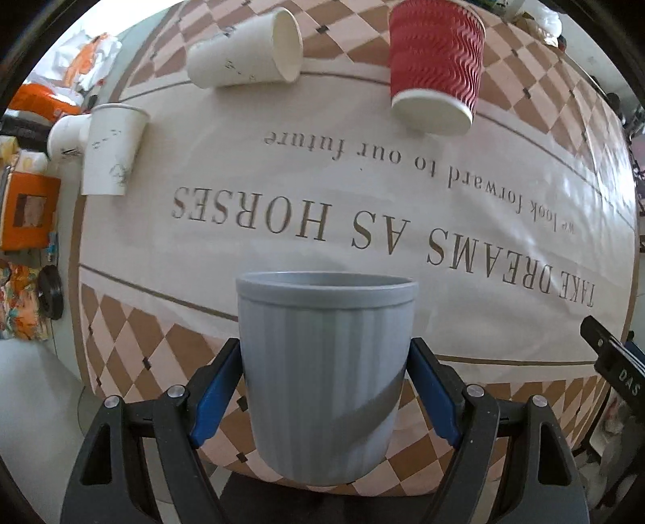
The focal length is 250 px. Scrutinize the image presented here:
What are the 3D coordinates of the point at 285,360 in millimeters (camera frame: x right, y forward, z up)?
(-13, 81, -30)

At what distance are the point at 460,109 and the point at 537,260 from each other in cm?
16.0

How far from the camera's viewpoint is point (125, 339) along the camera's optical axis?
0.208 metres

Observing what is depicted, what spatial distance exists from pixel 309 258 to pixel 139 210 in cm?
18.5

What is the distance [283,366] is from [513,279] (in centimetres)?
21.0

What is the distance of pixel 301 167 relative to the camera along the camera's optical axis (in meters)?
0.182

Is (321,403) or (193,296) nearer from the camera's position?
(321,403)

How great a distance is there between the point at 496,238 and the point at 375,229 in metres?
0.110

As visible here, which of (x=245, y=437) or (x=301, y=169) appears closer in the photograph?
(x=301, y=169)

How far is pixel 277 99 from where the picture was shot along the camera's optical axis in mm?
177

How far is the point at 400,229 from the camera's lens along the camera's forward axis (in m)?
0.181

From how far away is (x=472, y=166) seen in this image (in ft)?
0.561

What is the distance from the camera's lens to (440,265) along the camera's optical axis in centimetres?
18.1

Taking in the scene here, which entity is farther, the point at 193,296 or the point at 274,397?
the point at 193,296

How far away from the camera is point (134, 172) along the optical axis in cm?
19.2

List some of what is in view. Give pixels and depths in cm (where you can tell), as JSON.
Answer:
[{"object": "white paper cup", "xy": [246, 53]}, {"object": "red ripple cup", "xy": [435, 65]}, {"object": "grey ribbed cup", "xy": [327, 375], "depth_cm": 7.9}]

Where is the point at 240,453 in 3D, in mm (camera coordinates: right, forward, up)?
(-93, 209, -199)

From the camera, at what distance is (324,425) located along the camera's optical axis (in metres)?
0.080
